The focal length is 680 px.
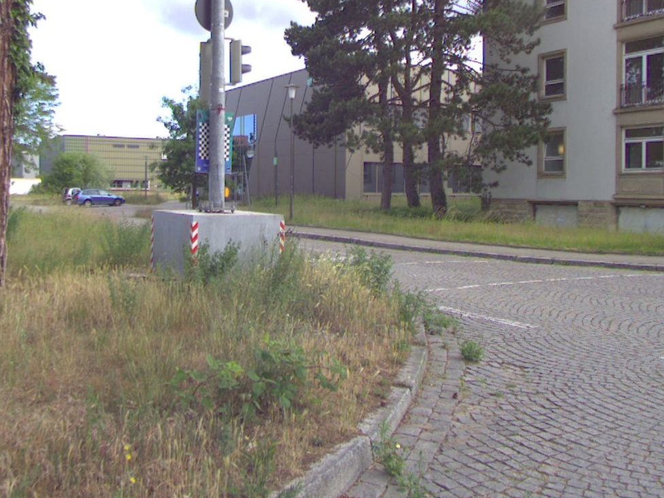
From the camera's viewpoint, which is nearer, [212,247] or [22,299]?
[22,299]

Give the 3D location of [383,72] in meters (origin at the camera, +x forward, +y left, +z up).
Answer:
(28.36, -2.11, 7.09)

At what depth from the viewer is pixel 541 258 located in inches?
665

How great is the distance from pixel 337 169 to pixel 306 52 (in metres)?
16.8

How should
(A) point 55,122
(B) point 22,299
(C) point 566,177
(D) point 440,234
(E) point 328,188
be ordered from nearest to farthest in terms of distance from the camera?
(B) point 22,299
(D) point 440,234
(C) point 566,177
(A) point 55,122
(E) point 328,188

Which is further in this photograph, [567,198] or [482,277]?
[567,198]

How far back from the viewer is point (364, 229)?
2301 cm

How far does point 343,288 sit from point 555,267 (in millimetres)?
7730

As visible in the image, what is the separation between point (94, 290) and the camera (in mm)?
7010

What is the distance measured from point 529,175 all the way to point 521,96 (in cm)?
662

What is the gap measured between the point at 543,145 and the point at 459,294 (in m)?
25.3

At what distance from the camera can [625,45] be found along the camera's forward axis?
97.9 ft

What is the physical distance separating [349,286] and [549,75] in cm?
2877

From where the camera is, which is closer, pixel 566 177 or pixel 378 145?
pixel 378 145

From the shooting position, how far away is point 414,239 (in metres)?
19.9

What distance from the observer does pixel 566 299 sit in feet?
33.1

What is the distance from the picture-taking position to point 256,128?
5575cm

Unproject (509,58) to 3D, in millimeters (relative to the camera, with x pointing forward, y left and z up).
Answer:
(34578, -8682, 9122)

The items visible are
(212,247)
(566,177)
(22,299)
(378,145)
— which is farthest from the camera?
(566,177)

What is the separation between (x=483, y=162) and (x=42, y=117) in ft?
73.9

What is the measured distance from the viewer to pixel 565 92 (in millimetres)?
32198

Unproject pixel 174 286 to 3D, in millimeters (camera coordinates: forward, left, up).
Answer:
(7796, 1843, -426)

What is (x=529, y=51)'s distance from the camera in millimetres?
33605
